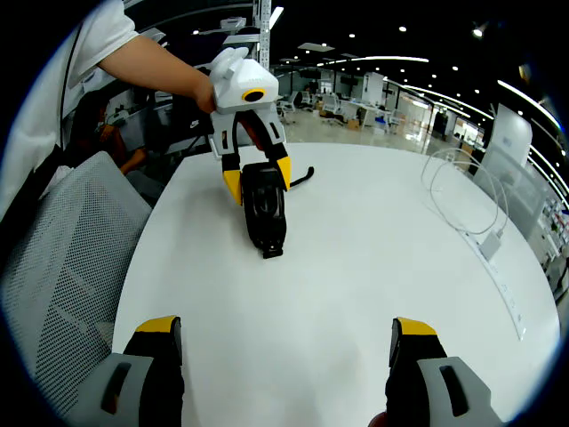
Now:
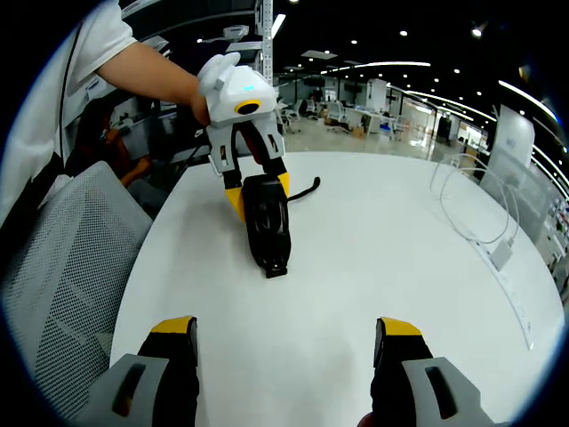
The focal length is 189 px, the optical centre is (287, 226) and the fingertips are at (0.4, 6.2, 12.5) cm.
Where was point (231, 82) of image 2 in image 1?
[241, 71]
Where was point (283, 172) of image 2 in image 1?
[283, 156]
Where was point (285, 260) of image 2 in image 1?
[281, 242]
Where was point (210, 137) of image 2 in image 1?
[213, 122]
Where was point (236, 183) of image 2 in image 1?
[236, 166]
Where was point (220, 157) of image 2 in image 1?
[221, 141]
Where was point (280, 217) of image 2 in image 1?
[277, 202]
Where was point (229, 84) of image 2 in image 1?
[239, 74]
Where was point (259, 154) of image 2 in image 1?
[260, 140]
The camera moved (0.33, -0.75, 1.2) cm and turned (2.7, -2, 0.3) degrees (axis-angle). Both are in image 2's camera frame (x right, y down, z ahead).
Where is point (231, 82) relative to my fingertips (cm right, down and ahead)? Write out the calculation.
In image 1: (241, 71)
Lens distortion: too large to triangulate
Depth by eye ≈ 14.3 cm
Right of the camera ≈ -5.7 cm
Down from the camera ≈ -14.5 cm
Offset = (right, down, depth) - fingertips = (-5.7, -14.5, 14.3) - (0.4, 6.2, 12.5) = (-6.1, -20.7, 1.8) cm
Between the fingers? no
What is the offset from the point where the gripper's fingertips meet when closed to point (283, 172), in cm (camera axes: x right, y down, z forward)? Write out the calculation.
In image 1: (283, 156)
Lens distortion: small
With the camera's turn undone = (283, 156) rotated by (-2.7, 2, -0.3) degrees = (289, 166)
Disparity in x = 289 - 283 = 6 px, too small to triangulate
Depth by eye ≈ 24.1 cm
Right of the camera ≈ -0.6 cm
Down from the camera ≈ -7.1 cm
Offset = (right, down, depth) - fingertips = (-0.6, -7.1, 24.1) - (0.4, 6.2, 12.5) = (-1.0, -13.3, 11.6) cm
Between the fingers? no
